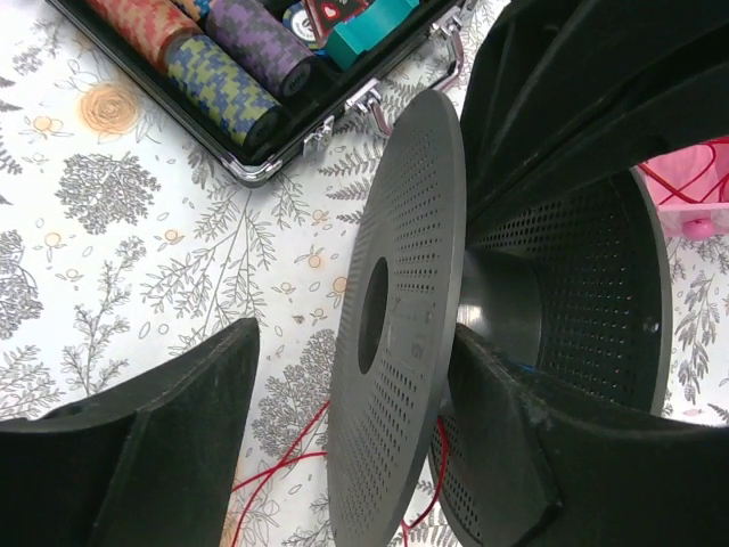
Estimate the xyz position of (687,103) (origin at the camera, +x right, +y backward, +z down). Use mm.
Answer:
(73, -96, -38)

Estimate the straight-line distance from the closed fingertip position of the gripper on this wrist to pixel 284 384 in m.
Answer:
0.158

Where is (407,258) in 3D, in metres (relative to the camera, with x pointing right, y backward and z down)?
(0.018, -0.160, -0.007)

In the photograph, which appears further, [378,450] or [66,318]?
[66,318]

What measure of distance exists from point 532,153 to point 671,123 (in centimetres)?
3.2

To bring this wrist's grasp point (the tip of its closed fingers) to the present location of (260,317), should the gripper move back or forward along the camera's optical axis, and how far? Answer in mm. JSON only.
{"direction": "forward", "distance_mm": 148}

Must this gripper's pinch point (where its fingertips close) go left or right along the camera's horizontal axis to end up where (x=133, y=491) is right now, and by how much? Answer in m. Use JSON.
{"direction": "left", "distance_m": 0.033}

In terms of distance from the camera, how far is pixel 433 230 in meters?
0.139

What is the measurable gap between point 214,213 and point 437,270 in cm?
21.8

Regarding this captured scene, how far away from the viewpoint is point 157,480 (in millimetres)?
76

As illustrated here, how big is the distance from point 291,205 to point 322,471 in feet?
0.587

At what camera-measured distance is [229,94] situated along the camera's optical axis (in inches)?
10.77

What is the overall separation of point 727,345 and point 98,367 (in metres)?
0.470

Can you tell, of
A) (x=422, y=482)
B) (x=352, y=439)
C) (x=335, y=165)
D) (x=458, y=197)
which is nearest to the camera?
(x=458, y=197)

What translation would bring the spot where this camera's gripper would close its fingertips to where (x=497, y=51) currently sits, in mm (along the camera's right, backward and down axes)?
(51, -4, -96)

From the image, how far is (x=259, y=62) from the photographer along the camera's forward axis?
0.288 m

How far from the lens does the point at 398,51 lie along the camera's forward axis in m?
0.314

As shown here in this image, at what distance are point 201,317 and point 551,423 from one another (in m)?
0.257

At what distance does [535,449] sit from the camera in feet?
0.245

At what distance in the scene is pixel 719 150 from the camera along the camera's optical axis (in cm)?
37.7

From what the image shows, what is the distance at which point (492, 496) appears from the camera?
9.8 centimetres

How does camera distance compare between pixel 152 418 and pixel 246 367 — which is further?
pixel 246 367

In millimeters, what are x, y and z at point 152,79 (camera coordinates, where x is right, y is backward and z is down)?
(-129, -280, -125)

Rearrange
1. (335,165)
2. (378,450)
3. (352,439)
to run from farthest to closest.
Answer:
1. (335,165)
2. (352,439)
3. (378,450)

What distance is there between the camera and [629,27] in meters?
0.089

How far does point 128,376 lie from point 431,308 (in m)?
0.226

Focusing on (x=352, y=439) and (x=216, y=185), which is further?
(x=216, y=185)
